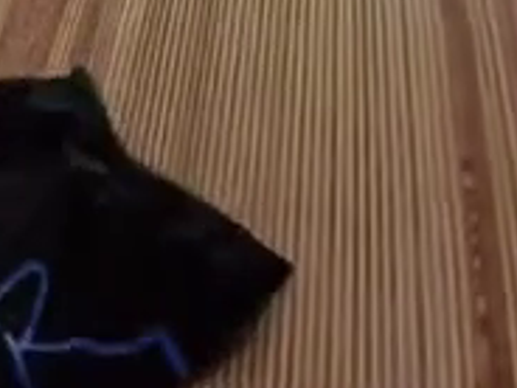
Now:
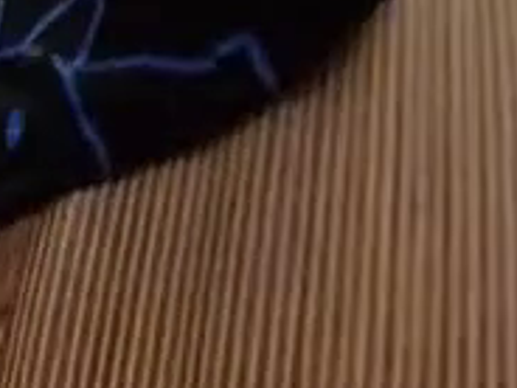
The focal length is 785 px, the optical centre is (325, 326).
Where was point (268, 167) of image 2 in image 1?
out of view
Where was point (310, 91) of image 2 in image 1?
[216, 374]
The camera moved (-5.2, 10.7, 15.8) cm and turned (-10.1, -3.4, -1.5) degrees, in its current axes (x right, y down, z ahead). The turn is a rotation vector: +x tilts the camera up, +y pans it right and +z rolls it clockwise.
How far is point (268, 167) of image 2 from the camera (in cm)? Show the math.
Match in image 1: out of view, so can't triangulate
Depth by eye: about 63.7 cm
